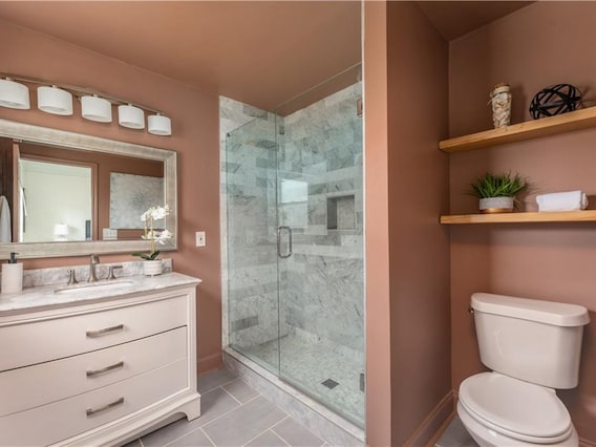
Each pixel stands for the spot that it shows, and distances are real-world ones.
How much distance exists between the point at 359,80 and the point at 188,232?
5.55ft

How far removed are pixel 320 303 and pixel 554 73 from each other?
7.23 ft

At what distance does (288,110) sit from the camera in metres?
2.58

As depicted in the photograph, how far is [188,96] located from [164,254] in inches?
51.6

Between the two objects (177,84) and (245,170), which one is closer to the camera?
(177,84)

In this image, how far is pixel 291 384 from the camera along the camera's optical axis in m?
1.86

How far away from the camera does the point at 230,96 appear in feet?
8.01

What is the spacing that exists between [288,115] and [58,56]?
170 cm

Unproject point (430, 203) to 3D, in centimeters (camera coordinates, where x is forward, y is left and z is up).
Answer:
(165, -77, 12)

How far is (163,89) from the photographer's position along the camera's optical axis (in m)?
2.08

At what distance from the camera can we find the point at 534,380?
1.42 metres

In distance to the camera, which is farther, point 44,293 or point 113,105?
point 113,105

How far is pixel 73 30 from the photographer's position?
1564 mm

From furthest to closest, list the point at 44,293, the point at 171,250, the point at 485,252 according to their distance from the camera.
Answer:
the point at 171,250 → the point at 485,252 → the point at 44,293

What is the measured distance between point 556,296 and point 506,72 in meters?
1.30

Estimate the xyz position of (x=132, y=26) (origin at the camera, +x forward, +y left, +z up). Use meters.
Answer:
(1.56, 0.97, 1.15)

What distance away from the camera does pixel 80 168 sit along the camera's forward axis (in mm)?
1713

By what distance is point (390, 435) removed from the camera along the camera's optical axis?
1.27m

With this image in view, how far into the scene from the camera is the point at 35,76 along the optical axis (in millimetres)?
1551

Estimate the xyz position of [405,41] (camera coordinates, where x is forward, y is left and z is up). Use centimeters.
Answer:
(143, -55, 93)

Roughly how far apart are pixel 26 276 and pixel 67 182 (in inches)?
23.6

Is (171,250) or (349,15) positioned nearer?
(349,15)

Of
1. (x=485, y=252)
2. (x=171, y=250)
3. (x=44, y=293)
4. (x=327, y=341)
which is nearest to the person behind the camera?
(x=44, y=293)
